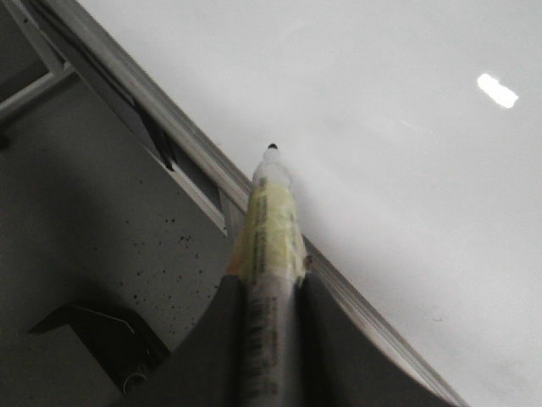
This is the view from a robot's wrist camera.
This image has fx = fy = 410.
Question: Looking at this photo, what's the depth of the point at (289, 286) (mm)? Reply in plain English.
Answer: I'd estimate 106 millimetres.

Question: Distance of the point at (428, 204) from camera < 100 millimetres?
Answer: No

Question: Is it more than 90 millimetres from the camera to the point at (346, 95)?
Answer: Yes

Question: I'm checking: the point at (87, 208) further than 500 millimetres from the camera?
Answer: Yes

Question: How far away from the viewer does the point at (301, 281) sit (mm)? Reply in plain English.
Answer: The camera is 110 millimetres from the point at (301, 281).

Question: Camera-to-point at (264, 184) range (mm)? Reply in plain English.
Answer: It's 145 millimetres away.

